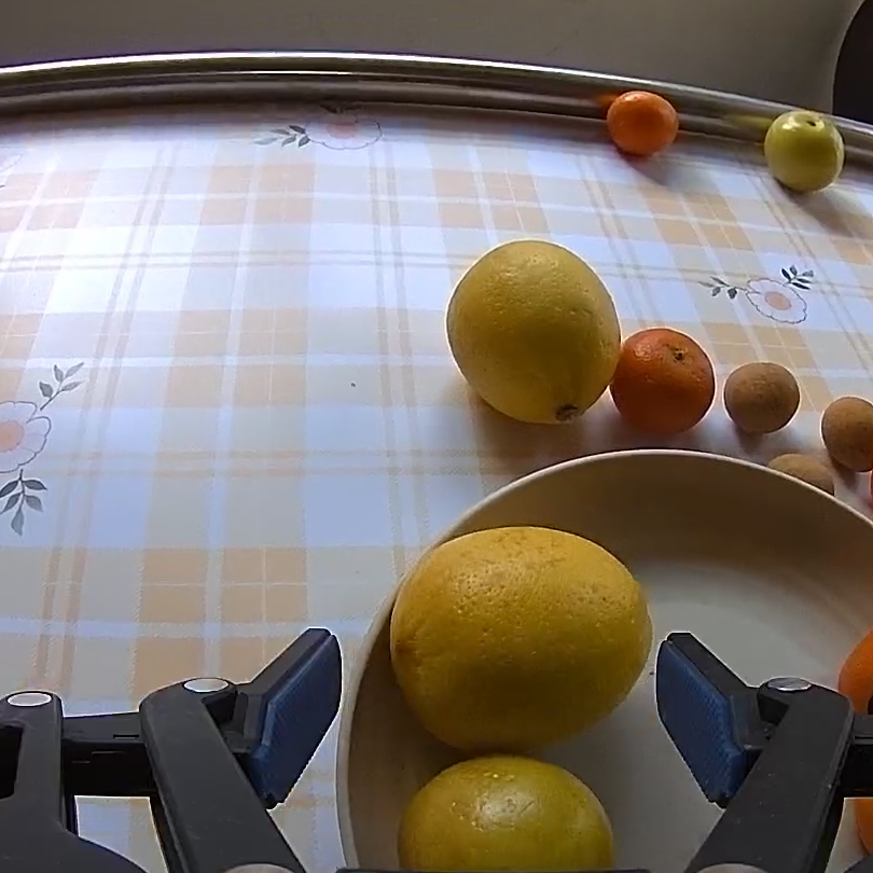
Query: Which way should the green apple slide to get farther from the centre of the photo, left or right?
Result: Right
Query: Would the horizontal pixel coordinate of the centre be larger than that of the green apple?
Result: No
